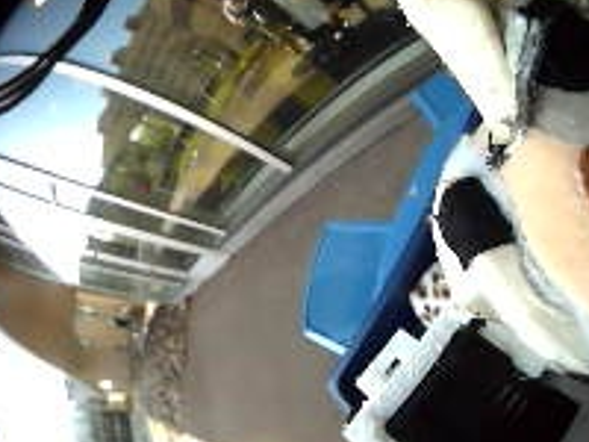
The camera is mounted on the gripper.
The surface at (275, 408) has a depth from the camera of one hundred forty centimetres.
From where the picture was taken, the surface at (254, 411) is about one hundred fifty-eight centimetres away.
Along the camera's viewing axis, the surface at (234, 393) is one hundred ninety-one centimetres out.
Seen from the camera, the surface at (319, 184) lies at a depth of one hundred eighty-two centimetres.
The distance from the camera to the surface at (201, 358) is two hundred eighty-one centimetres.
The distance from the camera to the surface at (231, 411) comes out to one hundred eighty-six centimetres.
